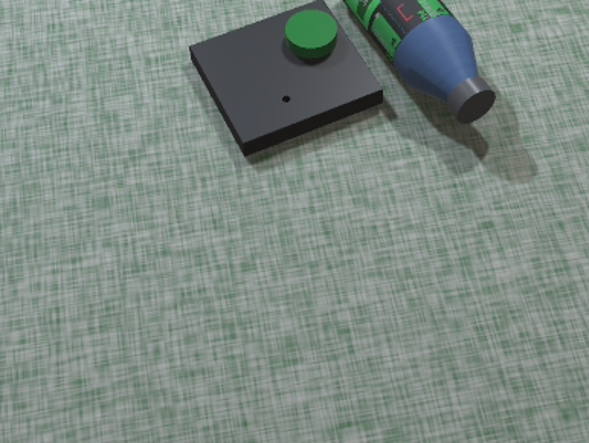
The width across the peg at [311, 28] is 3.6 centimetres.
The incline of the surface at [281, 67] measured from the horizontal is 0°.
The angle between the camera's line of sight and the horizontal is 57°.
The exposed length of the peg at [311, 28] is 1.1 centimetres.
